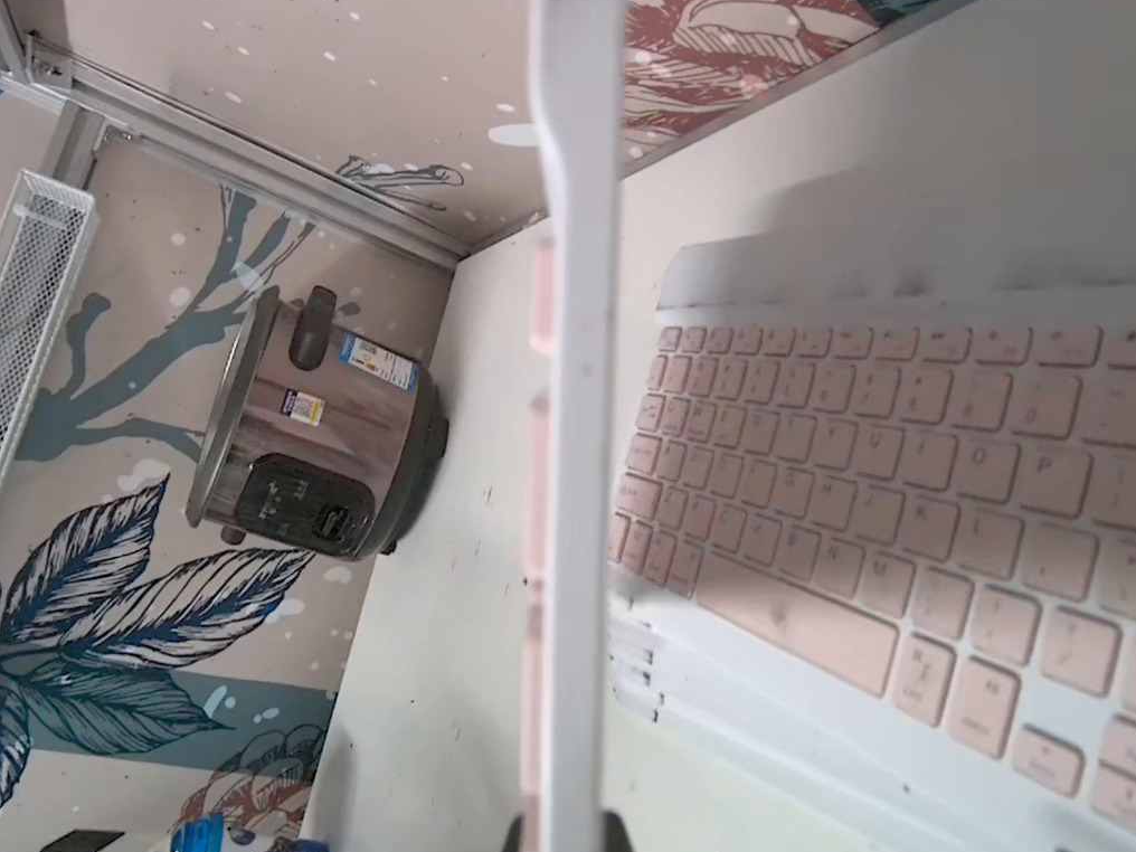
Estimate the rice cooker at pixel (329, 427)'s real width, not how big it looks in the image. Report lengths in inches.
I'd estimate 7.2 in.
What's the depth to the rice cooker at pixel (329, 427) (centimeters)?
Estimated at 60.1 cm.
